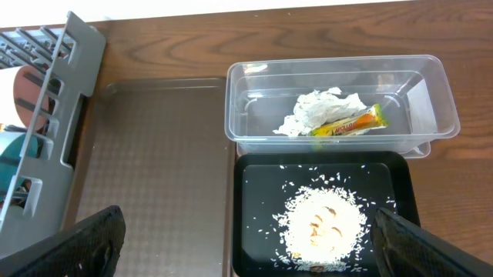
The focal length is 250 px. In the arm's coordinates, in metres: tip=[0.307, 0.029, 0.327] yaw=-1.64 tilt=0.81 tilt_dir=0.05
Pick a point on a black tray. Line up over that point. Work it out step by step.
Black tray: at (254, 215)
Going straight down, the gripper lands at: (270, 233)
Gap right in the picture ~ -0.025 m
Gap up in the picture ~ 0.028 m
Picture right, in the arm's axes = (cos(yaw), sin(yaw)) = (cos(-1.64), sin(-1.64)) = (-0.069, -0.998)
Picture up, in the arm's axes = (-sin(yaw), cos(yaw)) = (0.998, -0.069)
Move = gap right * picture right + gap up * picture up = -0.025 * (-0.069, -0.998) + 0.028 * (0.998, -0.069) = (0.030, 0.023) m
Target = tip + move = (0.307, 0.029) + (0.030, 0.023) = (0.337, 0.052) m
Length of the move = sqrt(0.030**2 + 0.023**2) = 0.038 m
Already lined up (within 0.02 m)? 0.038 >= 0.02, so no
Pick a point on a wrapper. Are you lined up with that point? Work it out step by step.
Wrapper: at (350, 124)
Going straight down, the gripper lands at: (270, 233)
Gap right in the picture ~ 0.143 m
Gap up in the picture ~ 0.175 m
Picture right, in the arm's axes = (cos(yaw), sin(yaw)) = (cos(-1.64), sin(-1.64)) = (-0.069, -0.998)
Picture up, in the arm's axes = (-sin(yaw), cos(yaw)) = (0.998, -0.069)
Move = gap right * picture right + gap up * picture up = 0.143 * (-0.069, -0.998) + 0.175 * (0.998, -0.069) = (0.165, -0.155) m
Target = tip + move = (0.307, 0.029) + (0.165, -0.155) = (0.472, -0.126) m
Length of the move = sqrt(0.165**2 + (-0.155)**2) = 0.226 m
Lined up (within 0.02 m)? 0.226 >= 0.02, so no
